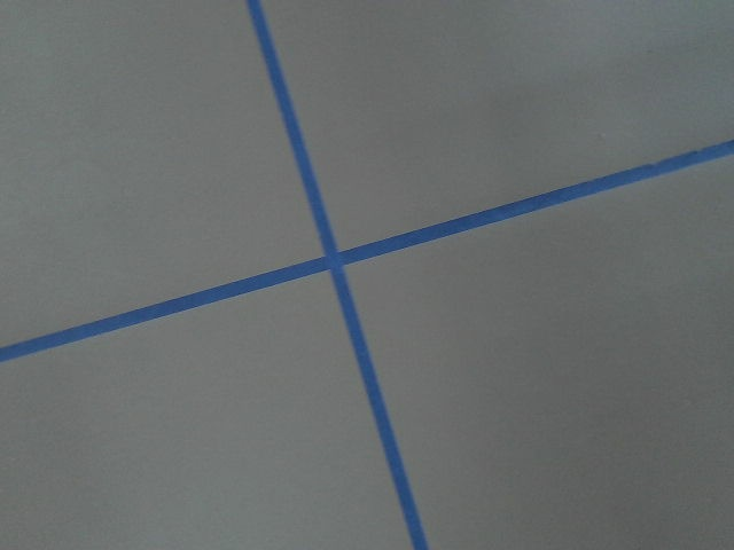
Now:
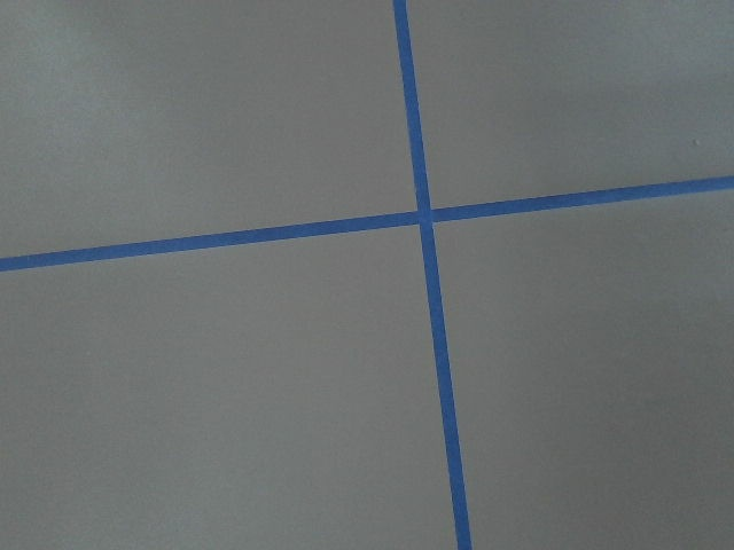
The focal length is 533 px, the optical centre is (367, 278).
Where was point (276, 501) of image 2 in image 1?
out of view
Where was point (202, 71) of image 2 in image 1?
[160, 125]
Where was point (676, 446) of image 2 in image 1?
[679, 453]
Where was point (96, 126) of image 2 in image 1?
[58, 193]
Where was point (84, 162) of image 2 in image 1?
[49, 230]
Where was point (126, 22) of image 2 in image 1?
[77, 84]
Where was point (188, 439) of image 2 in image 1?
[186, 502]
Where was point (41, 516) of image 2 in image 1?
out of view
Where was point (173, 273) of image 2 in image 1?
[152, 334]
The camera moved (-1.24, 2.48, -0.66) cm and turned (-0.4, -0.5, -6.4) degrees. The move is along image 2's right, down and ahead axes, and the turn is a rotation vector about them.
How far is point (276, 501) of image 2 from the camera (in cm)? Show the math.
Match in image 1: out of view, so can't triangulate
Depth ≈ 38.5 cm
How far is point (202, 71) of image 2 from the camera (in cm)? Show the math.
Match in image 1: (160, 125)
Lens distortion: small
With the camera's turn undone = (160, 125) rotated by (0.4, 0.5, 6.4) degrees = (183, 100)
Parallax in y = 100 − 71 = 29 px
Pixels from centre = 100 − 278 = -178 px
Depth = (focal length × move down − pixels from centre × move ahead) / parallax = (533 × 2.48 − (-178) × (-0.66)) / 29 = (1321.84 − 117.48) / 29 = 1204.36 / 29 = 41.5 cm
